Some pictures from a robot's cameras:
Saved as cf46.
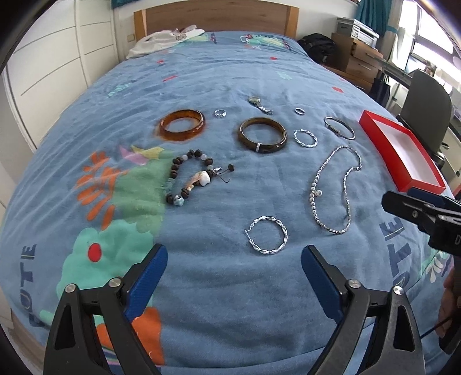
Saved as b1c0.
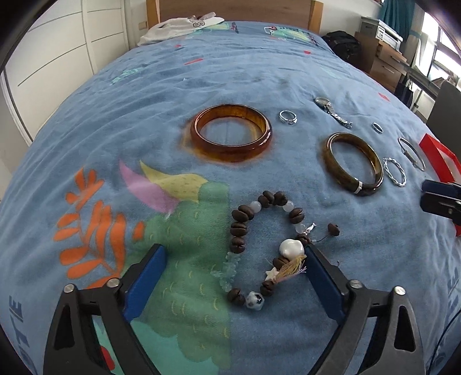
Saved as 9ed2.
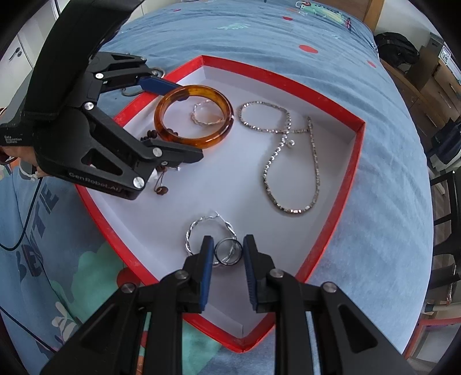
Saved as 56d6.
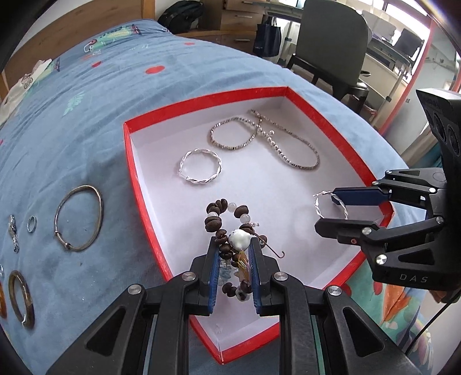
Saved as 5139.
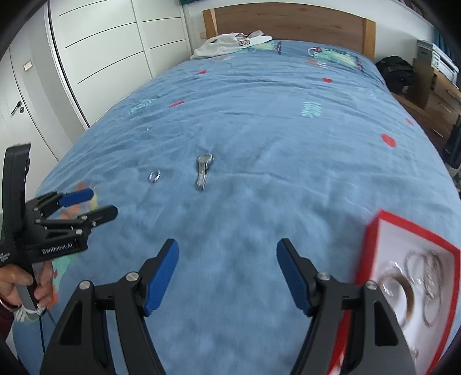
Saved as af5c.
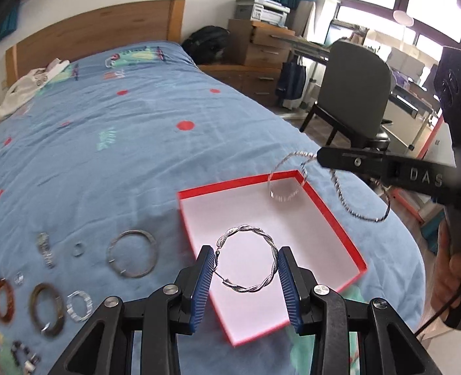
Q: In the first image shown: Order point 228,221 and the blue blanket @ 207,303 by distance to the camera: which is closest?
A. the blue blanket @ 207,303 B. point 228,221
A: A.
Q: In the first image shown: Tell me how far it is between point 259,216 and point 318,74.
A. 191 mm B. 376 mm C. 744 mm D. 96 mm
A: C.
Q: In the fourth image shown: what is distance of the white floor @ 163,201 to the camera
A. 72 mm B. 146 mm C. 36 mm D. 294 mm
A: B.
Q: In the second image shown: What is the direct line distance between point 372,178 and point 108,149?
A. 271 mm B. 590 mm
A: A.
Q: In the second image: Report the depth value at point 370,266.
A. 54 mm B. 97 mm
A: B.
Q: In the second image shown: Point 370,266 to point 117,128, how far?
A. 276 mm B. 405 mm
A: A.
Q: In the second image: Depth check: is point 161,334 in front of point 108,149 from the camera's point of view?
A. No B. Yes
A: B.
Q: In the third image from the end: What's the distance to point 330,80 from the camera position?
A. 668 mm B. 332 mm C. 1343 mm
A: A.
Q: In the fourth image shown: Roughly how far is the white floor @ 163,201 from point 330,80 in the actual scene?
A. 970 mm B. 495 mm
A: A.
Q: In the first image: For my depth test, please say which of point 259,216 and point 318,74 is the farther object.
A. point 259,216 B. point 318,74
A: B.
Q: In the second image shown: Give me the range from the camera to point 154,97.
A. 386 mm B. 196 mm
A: B.
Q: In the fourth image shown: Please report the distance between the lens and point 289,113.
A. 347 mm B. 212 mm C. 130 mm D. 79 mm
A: B.
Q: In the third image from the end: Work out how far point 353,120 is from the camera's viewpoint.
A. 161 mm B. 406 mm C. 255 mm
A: C.
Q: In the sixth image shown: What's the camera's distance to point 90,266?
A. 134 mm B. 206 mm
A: B.
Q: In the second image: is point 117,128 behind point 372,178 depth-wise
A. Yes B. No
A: A.
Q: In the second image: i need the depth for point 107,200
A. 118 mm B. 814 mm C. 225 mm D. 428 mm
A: A.
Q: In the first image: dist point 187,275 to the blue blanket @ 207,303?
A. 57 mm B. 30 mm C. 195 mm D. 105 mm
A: B.
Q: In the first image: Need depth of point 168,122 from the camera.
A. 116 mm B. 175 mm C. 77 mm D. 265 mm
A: D.
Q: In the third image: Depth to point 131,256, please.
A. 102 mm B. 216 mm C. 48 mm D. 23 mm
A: A.
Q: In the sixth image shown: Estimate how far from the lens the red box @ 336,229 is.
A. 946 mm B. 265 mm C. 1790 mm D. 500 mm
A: B.
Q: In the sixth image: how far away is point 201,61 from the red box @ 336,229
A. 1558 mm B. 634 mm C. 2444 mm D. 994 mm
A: A.
